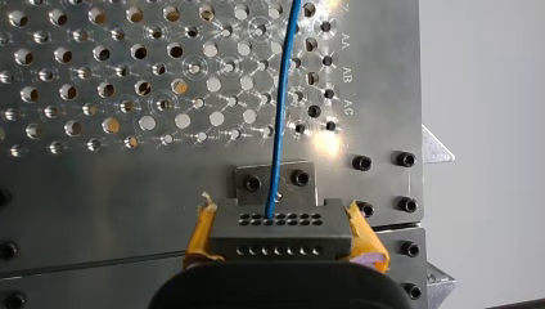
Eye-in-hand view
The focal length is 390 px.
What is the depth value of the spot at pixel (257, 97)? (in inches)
Close to 9.2 inches.
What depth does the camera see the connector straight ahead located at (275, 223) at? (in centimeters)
Somewhere near 10.6 centimeters.
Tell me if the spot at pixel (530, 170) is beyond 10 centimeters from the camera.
Yes
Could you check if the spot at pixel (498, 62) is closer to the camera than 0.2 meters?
No
